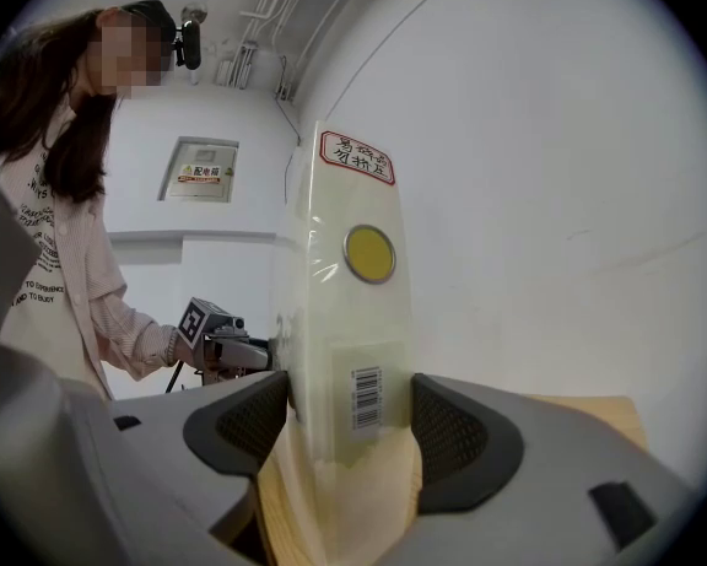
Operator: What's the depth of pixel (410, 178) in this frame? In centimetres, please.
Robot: 48.1 centimeters
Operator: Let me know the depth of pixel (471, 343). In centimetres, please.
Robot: 37.9 centimeters
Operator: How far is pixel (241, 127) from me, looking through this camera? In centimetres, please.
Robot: 96.3 centimeters
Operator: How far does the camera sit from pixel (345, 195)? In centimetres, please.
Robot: 9.7 centimeters
